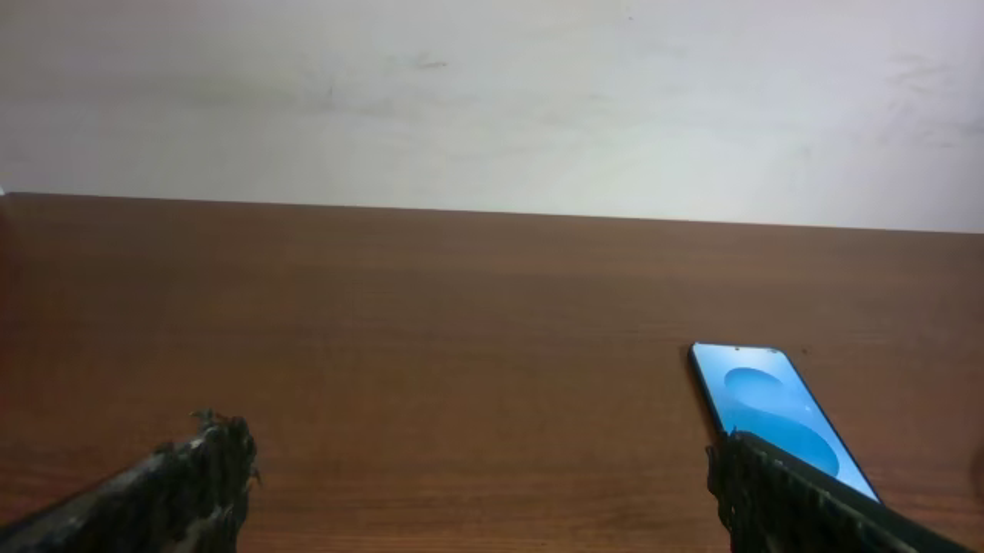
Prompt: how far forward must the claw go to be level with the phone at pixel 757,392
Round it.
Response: Looks like 21 centimetres.

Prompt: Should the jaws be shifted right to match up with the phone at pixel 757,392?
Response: Yes.

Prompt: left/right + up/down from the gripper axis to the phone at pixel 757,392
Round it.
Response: Move 19 centimetres to the right and 16 centimetres down.

